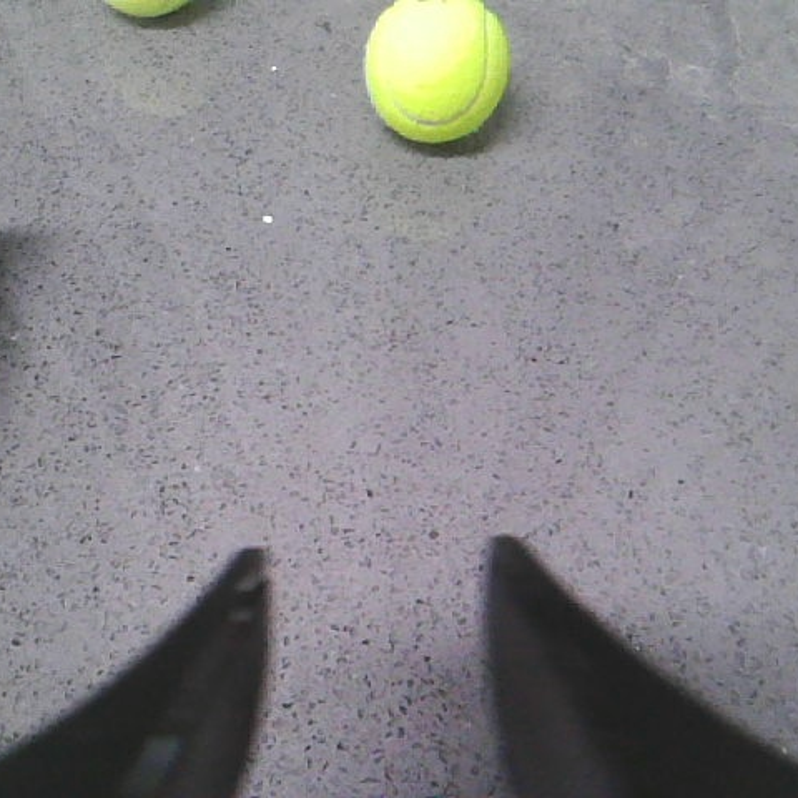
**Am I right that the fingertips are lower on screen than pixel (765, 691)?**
No

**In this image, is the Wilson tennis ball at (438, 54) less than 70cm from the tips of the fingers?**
Yes

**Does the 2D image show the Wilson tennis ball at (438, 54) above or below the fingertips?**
Above

